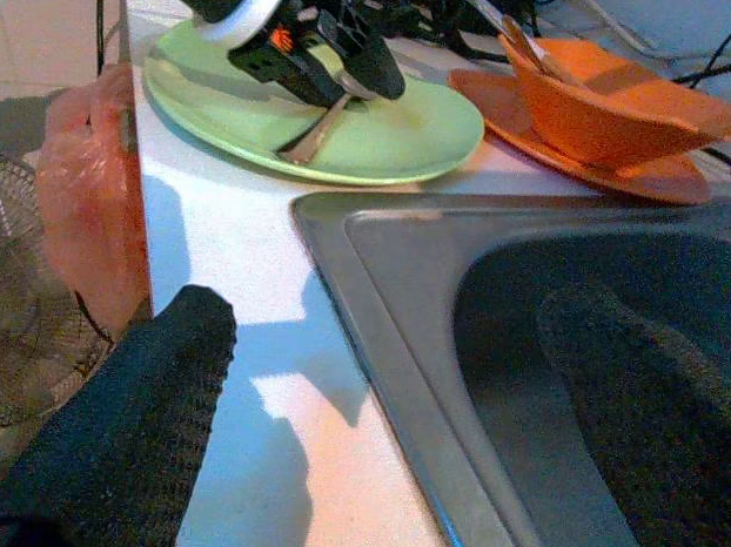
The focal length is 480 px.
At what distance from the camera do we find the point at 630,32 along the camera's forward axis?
0.545 m

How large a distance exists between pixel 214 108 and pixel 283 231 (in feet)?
0.359

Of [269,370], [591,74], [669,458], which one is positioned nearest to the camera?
[669,458]

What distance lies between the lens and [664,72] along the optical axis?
507 mm

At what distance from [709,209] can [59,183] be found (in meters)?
0.585

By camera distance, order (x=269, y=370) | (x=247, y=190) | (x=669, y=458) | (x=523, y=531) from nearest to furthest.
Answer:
(x=669, y=458) → (x=523, y=531) → (x=269, y=370) → (x=247, y=190)

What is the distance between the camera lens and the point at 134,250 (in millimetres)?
497

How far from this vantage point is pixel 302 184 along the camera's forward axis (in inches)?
9.68

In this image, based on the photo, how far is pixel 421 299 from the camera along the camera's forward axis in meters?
0.205

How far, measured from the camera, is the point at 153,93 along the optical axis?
248mm

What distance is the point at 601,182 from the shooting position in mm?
329

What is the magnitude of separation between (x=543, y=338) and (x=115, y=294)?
1.785ft

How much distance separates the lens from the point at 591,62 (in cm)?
42.5

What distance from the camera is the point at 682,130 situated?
0.952 ft

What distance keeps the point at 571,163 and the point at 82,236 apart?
488 millimetres

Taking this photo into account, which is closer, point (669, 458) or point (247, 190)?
point (669, 458)

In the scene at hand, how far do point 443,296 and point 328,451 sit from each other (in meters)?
0.093

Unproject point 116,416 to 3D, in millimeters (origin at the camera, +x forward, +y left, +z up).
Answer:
(60, 32, -18)

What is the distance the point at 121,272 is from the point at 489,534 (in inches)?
19.38

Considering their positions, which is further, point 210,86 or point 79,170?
point 79,170

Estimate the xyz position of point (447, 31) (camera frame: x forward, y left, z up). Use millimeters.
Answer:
(544, -95, 282)

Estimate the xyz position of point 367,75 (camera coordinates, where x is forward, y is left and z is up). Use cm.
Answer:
(28.0, -0.1, 11.8)

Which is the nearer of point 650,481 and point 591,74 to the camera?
point 650,481
